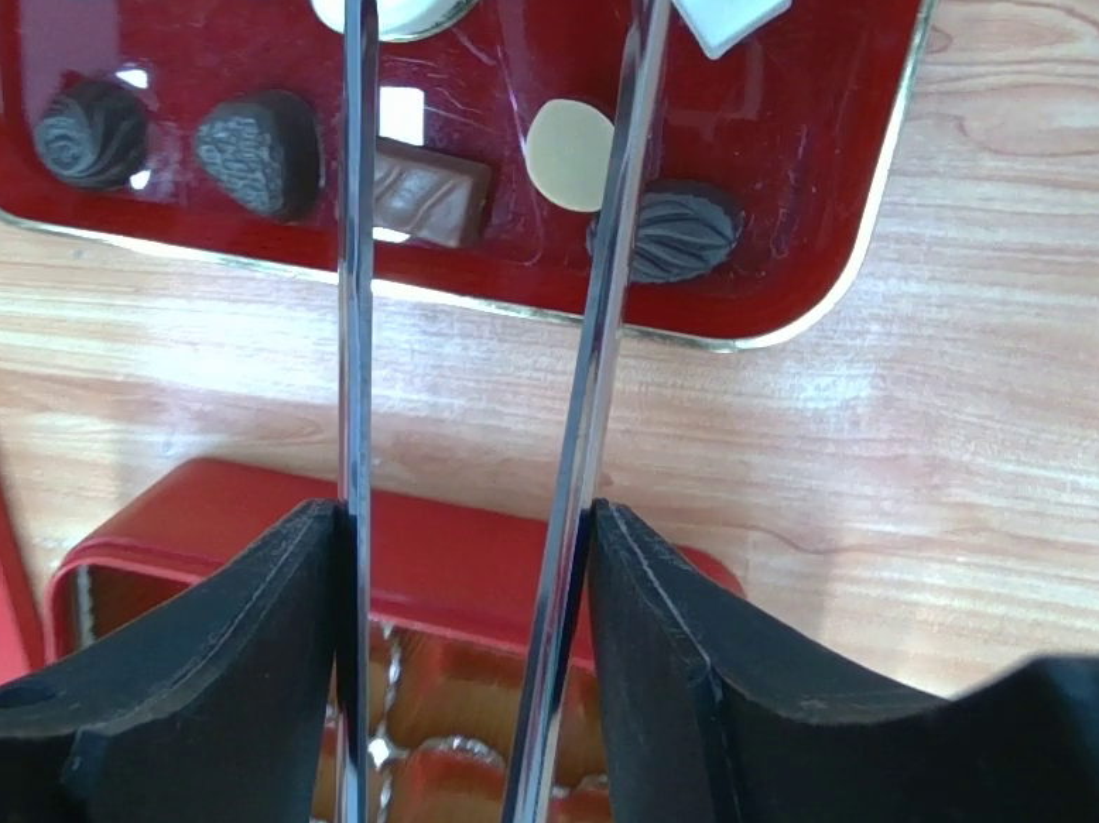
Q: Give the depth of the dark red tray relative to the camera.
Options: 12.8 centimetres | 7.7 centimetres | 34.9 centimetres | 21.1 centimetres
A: 21.1 centimetres
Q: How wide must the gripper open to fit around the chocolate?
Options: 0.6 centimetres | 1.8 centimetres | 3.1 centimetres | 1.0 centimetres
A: 3.1 centimetres
